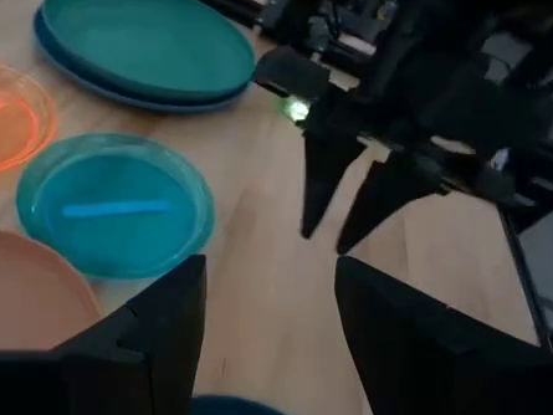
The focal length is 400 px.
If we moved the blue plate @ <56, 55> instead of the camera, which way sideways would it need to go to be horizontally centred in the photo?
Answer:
right
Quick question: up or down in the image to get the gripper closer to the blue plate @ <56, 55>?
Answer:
up
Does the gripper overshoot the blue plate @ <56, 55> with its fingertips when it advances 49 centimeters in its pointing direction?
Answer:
yes
